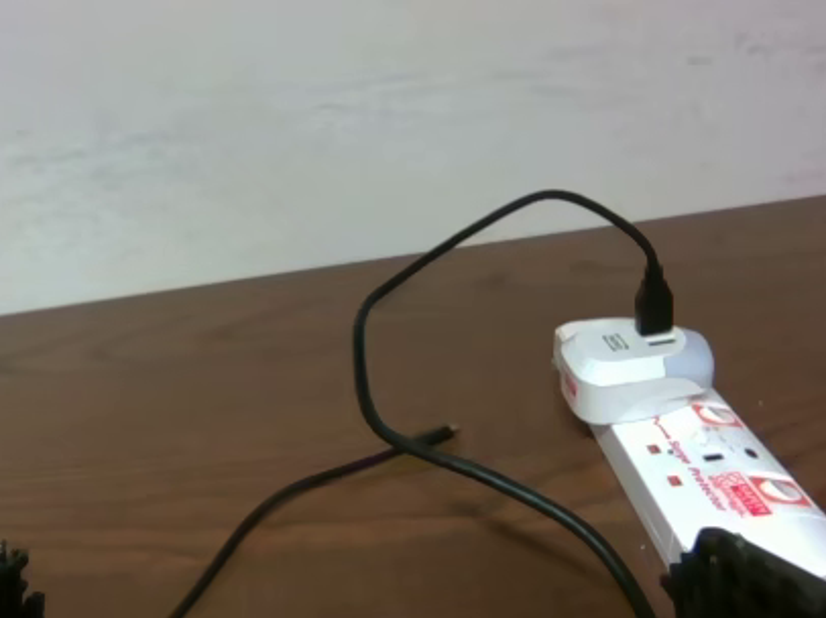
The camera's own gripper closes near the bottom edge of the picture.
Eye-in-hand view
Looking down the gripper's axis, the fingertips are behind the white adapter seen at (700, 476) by 0.17 m.
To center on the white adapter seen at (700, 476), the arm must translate right.
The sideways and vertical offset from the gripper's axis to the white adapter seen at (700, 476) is 0.16 m to the right and 0.09 m down.
